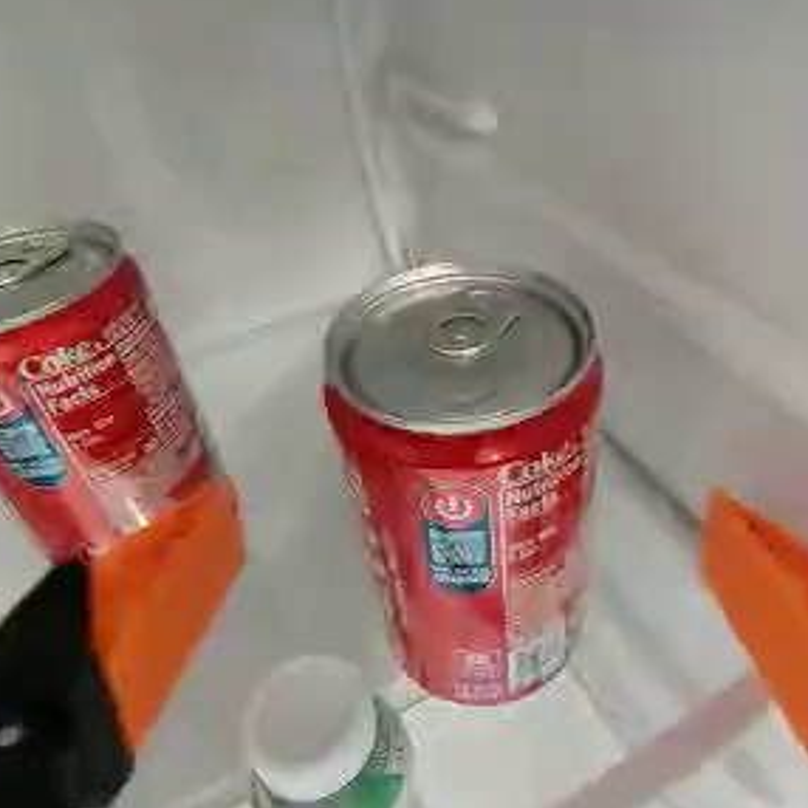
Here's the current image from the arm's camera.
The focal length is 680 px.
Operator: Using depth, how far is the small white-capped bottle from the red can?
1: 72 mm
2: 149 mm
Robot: 2: 149 mm
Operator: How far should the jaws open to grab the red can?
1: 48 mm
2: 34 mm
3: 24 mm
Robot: 1: 48 mm
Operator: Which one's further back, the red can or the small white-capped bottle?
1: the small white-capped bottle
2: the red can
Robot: 1: the small white-capped bottle
